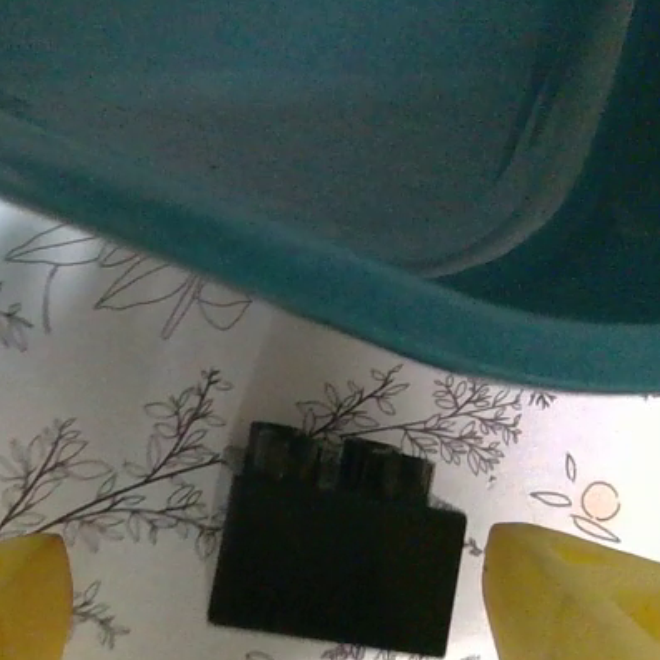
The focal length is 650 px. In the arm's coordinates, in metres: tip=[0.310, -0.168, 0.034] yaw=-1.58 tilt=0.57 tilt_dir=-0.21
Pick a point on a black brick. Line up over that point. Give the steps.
Black brick: pixel (339, 544)
Spot straight below the gripper: (277, 562)
Offset right in the picture ~ 0.006 m
Offset up in the picture ~ 0.005 m
Picture right, in the arm's axes = (cos(yaw), sin(yaw)) = (cos(-1.58), sin(-1.58)) = (-0.009, -1.000)
Picture up, in the arm's axes = (-sin(yaw), cos(yaw)) = (1.000, -0.009)
Move = offset right * picture right + offset up * picture up = 0.006 * (-0.009, -1.000) + 0.005 * (1.000, -0.009) = (0.005, -0.006) m
Target = tip + move = (0.310, -0.168) + (0.005, -0.006) = (0.315, -0.174) m
Length of the move = sqrt(0.005**2 + (-0.006)**2) = 0.008 m
Lined up to begin with (within 0.02 m)? 0.008 < 0.02, so yes
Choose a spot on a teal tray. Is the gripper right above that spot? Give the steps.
Teal tray: pixel (226, 77)
Spot straight below the gripper: (277, 562)
Offset right in the picture ~ -0.007 m
Offset up in the picture ~ 0.079 m
Picture right, in the arm's axes = (cos(yaw), sin(yaw)) = (cos(-1.58), sin(-1.58)) = (-0.009, -1.000)
Picture up, in the arm's axes = (-sin(yaw), cos(yaw)) = (1.000, -0.009)
Move = offset right * picture right + offset up * picture up = -0.007 * (-0.009, -1.000) + 0.079 * (1.000, -0.009) = (0.079, 0.006) m
Target = tip + move = (0.310, -0.168) + (0.079, 0.006) = (0.389, -0.162) m
Length of the move = sqrt(0.079**2 + 0.006**2) = 0.079 m
Lined up (within 0.02 m)? 0.079 >= 0.02, so no
